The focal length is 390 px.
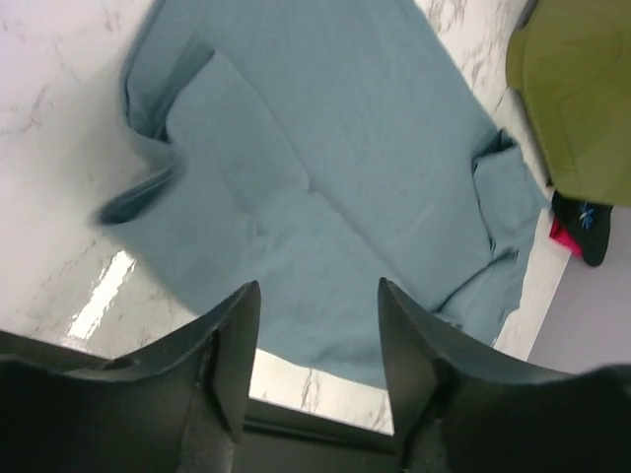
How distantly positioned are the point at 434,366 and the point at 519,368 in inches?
0.55

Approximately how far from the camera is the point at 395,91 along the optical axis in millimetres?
370

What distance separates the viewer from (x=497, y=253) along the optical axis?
1.942ft

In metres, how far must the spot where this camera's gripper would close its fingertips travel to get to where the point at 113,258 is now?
0.157

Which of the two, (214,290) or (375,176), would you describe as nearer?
(214,290)

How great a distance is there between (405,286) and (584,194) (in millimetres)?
385

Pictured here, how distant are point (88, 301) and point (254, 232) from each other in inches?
4.80

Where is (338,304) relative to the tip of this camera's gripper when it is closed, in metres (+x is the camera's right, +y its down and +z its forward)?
(0.019, 0.048, 0.236)

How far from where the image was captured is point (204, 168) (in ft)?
0.871

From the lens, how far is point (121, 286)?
0.810ft

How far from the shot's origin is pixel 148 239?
0.251m

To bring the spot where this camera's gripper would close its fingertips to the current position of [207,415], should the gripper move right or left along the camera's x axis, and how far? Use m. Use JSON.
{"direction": "left", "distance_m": 0.021}

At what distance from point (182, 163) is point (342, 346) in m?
0.248

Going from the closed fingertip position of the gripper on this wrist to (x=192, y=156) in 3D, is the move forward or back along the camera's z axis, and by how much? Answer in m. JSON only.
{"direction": "forward", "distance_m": 0.109}

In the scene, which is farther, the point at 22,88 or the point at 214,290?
the point at 214,290

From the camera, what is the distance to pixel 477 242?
54.7 centimetres

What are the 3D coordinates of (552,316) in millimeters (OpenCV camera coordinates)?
(530, 180, 875)

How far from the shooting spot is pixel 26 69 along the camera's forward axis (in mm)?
193

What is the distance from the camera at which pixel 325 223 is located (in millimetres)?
350

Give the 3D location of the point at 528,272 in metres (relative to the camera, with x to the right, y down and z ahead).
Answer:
(0.385, 0.064, 0.709)

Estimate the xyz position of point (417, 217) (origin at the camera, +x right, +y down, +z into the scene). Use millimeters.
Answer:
(110, -24, 439)

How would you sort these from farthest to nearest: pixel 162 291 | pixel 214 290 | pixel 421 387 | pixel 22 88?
1. pixel 214 290
2. pixel 162 291
3. pixel 22 88
4. pixel 421 387

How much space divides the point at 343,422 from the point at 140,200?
0.336 metres

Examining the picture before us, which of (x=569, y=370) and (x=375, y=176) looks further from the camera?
(x=569, y=370)

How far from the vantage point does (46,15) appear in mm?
194

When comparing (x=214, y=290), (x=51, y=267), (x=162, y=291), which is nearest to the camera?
(x=51, y=267)

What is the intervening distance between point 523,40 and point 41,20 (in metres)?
0.498
